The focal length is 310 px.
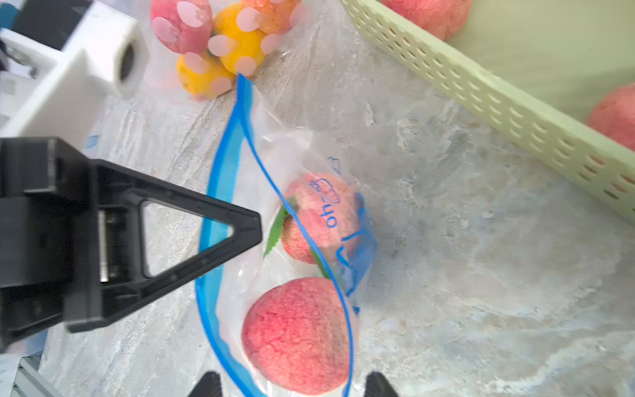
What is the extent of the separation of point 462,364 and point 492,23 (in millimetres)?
254

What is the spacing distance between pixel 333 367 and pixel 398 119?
0.217 metres

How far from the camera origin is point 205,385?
0.269 ft

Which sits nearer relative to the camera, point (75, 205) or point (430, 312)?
point (75, 205)

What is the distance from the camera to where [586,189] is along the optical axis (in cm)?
21.0

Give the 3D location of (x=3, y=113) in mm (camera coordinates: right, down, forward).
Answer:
(-131, -33, 122)

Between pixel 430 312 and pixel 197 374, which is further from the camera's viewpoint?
pixel 197 374

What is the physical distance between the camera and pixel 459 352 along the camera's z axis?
227mm

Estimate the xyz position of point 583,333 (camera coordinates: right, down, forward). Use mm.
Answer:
(163, 78, 203)

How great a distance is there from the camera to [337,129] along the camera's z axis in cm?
32.1

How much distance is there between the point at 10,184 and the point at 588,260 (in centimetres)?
29.9

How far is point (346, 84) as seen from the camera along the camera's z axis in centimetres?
33.0

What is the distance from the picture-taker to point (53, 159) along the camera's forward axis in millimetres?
101

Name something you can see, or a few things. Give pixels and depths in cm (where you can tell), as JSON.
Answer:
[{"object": "desk", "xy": [520, 319], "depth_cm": 21.7}, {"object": "clear bag", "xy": [293, 150]}]

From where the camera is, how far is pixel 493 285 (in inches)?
9.03

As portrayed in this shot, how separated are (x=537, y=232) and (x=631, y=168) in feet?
0.286

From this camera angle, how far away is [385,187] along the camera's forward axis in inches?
11.14

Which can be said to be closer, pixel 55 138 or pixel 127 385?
pixel 55 138
